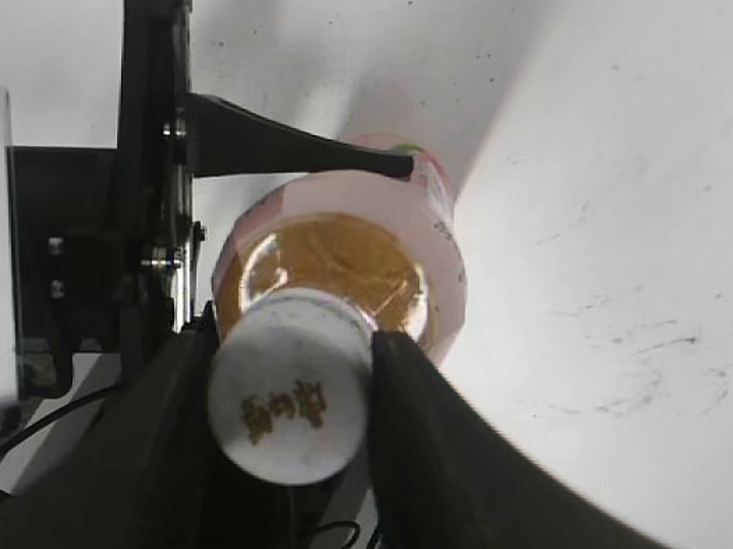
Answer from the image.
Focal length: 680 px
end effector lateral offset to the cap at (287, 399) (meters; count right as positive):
-0.001
